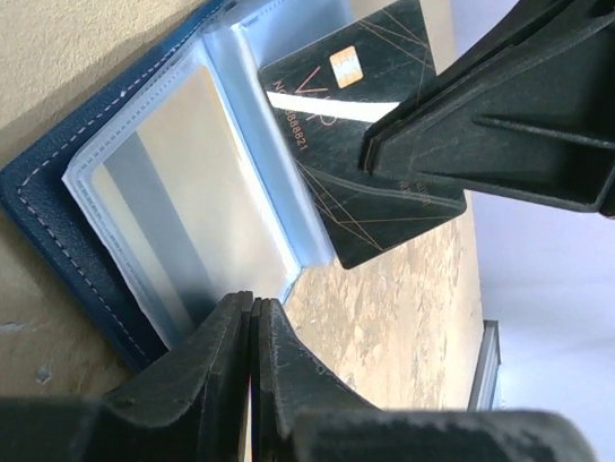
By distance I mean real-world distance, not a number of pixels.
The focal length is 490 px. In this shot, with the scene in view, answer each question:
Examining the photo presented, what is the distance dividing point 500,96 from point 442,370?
0.328 metres

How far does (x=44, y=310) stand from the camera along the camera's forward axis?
10.2 centimetres

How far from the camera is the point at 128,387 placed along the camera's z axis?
76 millimetres

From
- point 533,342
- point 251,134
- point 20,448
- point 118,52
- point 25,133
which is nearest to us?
point 20,448

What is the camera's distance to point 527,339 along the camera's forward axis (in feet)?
2.237

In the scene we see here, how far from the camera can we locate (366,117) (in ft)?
0.528

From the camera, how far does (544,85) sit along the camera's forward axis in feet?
0.525

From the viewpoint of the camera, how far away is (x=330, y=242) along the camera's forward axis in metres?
0.182

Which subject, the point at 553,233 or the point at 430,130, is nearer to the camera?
the point at 430,130

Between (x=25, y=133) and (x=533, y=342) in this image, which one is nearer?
(x=25, y=133)

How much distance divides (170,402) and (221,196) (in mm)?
82

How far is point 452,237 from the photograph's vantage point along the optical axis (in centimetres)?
46.3

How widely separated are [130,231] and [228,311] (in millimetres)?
31

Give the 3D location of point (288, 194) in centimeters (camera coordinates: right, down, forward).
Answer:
(-0.7, -1.2, 16.5)

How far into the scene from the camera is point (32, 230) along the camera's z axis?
95 millimetres

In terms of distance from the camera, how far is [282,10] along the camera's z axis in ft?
0.483

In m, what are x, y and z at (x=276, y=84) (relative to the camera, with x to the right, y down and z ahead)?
(-0.010, -0.044, 0.147)

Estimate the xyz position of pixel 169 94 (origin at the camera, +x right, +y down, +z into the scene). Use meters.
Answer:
(-0.036, -0.036, 0.124)

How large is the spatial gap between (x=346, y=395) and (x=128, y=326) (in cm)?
6.3

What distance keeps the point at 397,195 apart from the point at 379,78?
1.67 inches

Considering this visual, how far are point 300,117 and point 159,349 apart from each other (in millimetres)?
81

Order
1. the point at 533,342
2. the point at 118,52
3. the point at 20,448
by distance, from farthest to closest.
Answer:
the point at 533,342, the point at 118,52, the point at 20,448

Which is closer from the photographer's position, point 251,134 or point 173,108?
point 173,108
